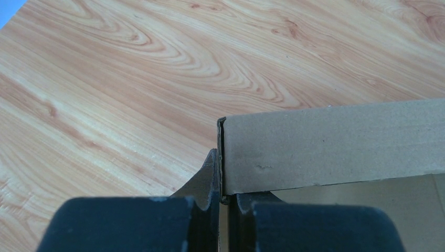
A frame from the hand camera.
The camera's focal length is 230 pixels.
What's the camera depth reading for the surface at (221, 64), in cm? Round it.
24

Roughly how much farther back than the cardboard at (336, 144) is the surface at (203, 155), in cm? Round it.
14

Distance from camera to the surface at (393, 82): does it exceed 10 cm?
yep

